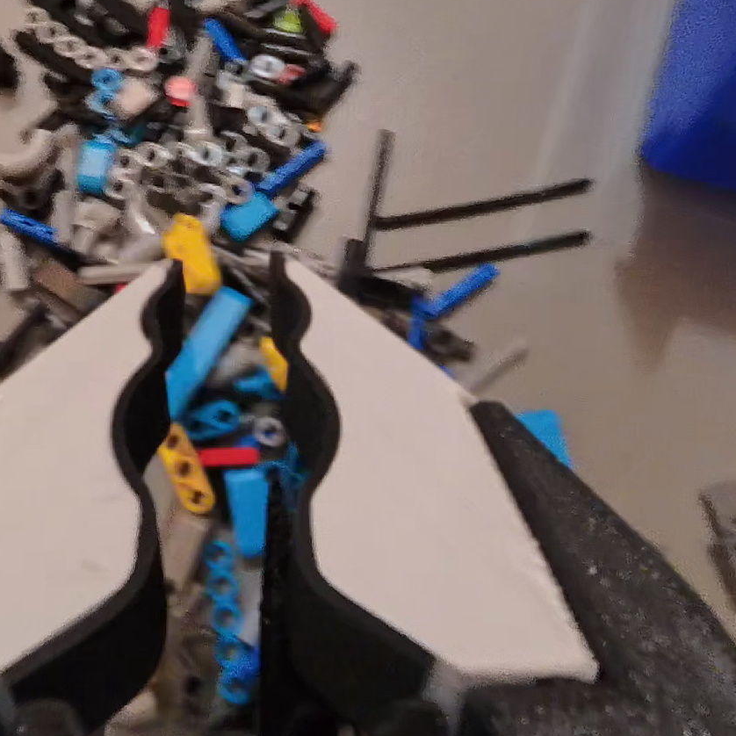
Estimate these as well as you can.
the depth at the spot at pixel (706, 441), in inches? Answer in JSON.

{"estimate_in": 8.4}

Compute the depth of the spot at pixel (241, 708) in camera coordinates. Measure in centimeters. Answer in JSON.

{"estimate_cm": 17.7}

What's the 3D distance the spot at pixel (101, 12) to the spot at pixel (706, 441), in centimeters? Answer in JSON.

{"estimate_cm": 21.3}

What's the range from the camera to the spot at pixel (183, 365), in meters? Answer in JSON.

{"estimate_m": 0.177}

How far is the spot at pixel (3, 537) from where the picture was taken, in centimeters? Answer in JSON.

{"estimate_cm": 7.0}

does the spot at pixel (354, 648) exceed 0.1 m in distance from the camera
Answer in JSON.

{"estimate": false}

